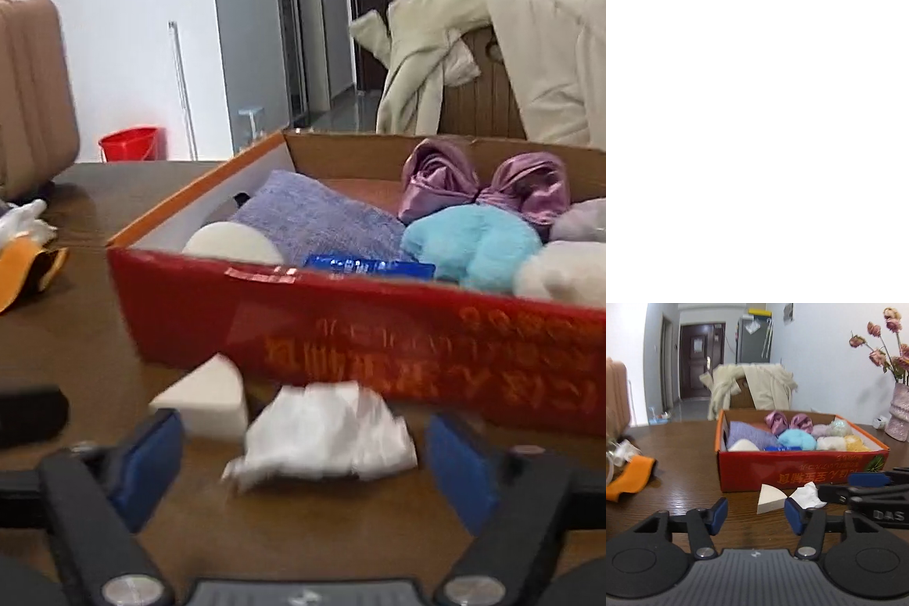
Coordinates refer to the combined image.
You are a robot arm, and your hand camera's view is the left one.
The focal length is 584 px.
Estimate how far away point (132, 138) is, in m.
2.838
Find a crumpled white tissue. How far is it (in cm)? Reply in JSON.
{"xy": [329, 432], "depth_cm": 22.5}
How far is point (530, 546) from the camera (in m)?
0.065
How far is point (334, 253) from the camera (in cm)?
34.5
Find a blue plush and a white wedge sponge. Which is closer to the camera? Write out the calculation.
Blue plush: pixel (470, 248), depth ≈ 33.0 cm
White wedge sponge: pixel (208, 396), depth ≈ 25.4 cm
Compare the depths: 25.4 < 33.0
Answer: white wedge sponge
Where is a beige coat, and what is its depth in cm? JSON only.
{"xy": [524, 64], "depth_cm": 92.2}
